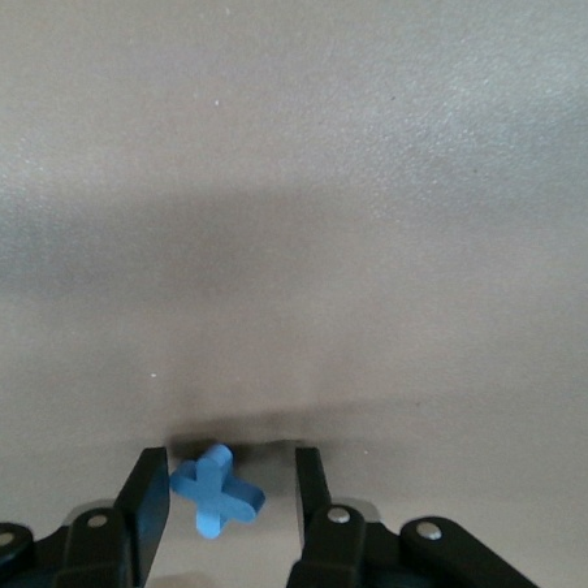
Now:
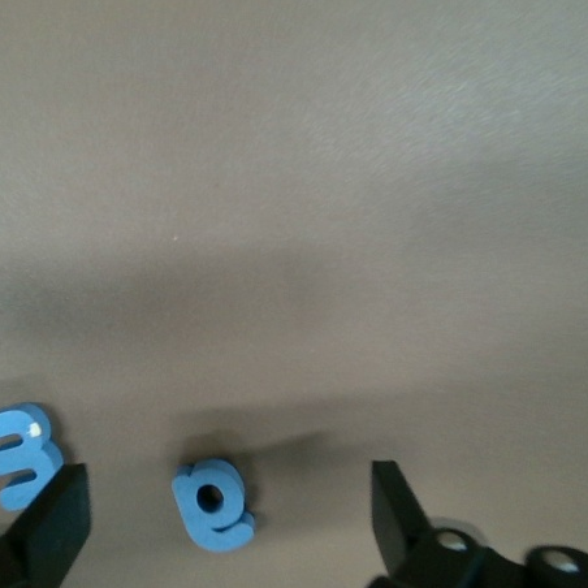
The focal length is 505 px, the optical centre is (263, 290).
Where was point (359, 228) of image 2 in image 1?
[568, 453]
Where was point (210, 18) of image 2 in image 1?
[435, 229]
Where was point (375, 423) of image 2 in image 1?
out of view
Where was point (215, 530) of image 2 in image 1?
out of view
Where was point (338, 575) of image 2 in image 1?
out of view
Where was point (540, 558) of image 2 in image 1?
on the gripper
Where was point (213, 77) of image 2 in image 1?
[431, 292]
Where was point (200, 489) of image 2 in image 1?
out of view
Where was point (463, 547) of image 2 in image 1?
on the gripper
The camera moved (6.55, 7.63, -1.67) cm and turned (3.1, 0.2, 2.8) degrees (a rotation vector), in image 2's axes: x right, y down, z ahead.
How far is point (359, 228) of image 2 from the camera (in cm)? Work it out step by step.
In image 1: (568, 453)
Lens distortion: small
With the camera's turn undone = (568, 453) rotated by (-3.1, -0.2, -2.8) degrees = (580, 468)
Disparity in y = 468 - 228 = 240 px
Pixels from centre = 468 - 290 = 178 px
Depth = (focal length * move down - pixels from centre * move ahead) / disparity = (505 * 7.63 - 178 * (-1.67)) / 240 = (3853.15 - (-297.26)) / 240 = 4150.41 / 240 = 17.3 cm
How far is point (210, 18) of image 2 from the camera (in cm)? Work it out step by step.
In image 1: (435, 229)
Lens distortion: small
With the camera's turn undone = (435, 229) rotated by (-3.1, -0.2, -2.8) degrees = (430, 248)
Disparity in y = 248 - 18 = 230 px
Pixels from centre = 248 - 290 = -42 px
Depth = (focal length * move down - pixels from centre * move ahead) / disparity = (505 * 7.63 - (-42) * (-1.67)) / 230 = (3853.15 - 70.14) / 230 = 3783.01 / 230 = 16.4 cm
